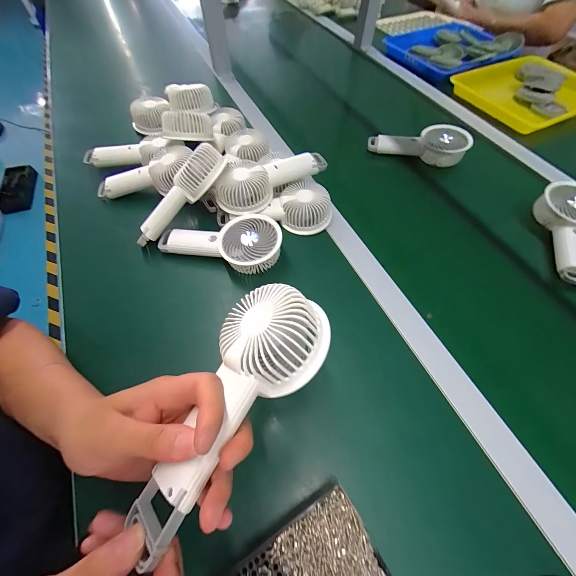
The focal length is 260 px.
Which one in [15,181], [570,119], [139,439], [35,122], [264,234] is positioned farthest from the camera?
[35,122]

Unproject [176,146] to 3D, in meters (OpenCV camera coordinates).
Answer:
(-0.187, -0.237, 0.443)

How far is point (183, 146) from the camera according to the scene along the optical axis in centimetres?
44.2

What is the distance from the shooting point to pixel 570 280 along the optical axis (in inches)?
15.16

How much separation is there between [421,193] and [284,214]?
1.207ft

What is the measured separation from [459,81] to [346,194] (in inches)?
16.32

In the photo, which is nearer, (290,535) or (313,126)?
(290,535)

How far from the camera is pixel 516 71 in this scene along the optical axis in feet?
2.288

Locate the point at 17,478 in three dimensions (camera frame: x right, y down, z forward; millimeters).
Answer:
(-224, 158, 219)

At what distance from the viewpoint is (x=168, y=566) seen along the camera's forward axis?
0.158 meters

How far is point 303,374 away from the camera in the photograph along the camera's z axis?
0.195 m

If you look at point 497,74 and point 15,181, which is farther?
point 15,181

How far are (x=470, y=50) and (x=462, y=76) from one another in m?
0.196

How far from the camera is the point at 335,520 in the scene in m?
0.238

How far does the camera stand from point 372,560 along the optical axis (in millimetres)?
225

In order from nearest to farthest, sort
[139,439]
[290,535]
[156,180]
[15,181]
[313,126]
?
[139,439] < [290,535] < [156,180] < [313,126] < [15,181]

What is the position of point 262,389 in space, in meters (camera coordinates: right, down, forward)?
(-0.019, 0.074, 0.194)

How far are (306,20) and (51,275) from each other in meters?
1.462

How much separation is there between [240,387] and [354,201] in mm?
607

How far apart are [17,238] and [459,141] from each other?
1787 mm

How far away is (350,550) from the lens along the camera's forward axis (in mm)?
227

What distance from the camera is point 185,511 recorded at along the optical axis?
163 mm

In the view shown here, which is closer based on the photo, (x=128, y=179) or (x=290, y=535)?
(x=290, y=535)
